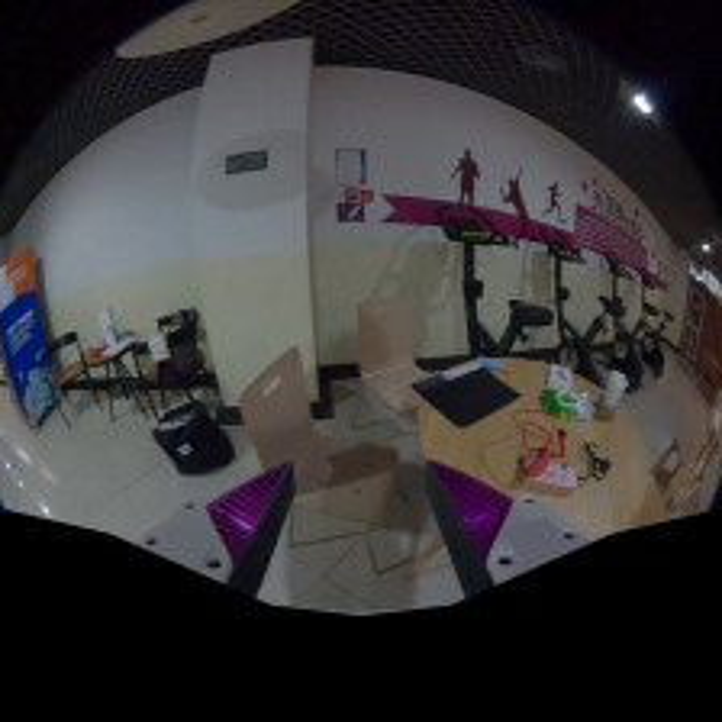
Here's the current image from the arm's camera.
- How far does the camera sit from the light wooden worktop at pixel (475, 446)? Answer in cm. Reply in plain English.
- I'd say 68 centimeters.
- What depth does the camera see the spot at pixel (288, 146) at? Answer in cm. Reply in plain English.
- Its depth is about 112 centimeters.
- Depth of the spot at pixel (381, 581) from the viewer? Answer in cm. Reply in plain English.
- It's roughly 93 centimeters from the lens.
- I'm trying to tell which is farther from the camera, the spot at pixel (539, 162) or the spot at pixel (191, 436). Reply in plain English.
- Farther: the spot at pixel (539, 162)
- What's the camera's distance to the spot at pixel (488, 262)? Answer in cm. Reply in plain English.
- The spot at pixel (488, 262) sits about 219 centimeters away.
